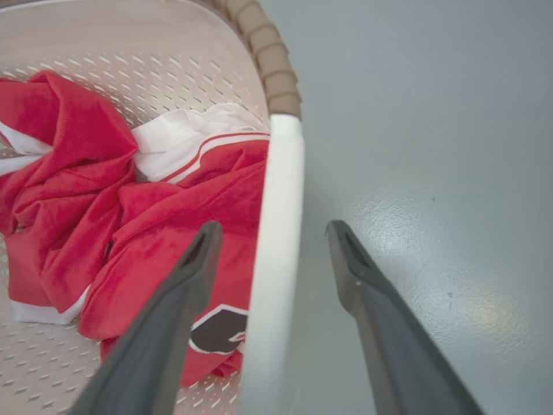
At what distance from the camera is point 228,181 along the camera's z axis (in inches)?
6.49

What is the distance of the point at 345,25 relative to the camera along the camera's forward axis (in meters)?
0.222

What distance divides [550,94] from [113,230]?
320mm

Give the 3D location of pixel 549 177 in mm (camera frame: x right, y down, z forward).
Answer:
(177, -19, 184)

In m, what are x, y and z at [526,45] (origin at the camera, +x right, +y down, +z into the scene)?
(0.172, -0.111, 0.192)

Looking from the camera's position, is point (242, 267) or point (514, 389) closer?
point (242, 267)

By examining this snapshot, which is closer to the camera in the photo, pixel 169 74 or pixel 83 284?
pixel 169 74

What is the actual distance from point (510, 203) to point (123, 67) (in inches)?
10.07

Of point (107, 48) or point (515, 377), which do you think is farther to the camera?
point (515, 377)

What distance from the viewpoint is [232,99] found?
0.529 ft

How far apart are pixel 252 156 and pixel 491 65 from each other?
180 millimetres

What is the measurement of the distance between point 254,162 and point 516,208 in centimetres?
17.3

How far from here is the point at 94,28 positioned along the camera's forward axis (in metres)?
0.126

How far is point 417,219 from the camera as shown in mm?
201

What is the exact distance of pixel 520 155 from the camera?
189 millimetres

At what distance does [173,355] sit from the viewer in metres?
0.063

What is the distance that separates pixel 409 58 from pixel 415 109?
0.040 m

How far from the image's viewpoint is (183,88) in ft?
0.545

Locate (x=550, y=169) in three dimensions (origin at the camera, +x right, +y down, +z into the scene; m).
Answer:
(0.178, -0.024, 0.184)

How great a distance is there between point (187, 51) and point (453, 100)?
18.0 cm

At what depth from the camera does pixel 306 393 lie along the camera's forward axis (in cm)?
21.1
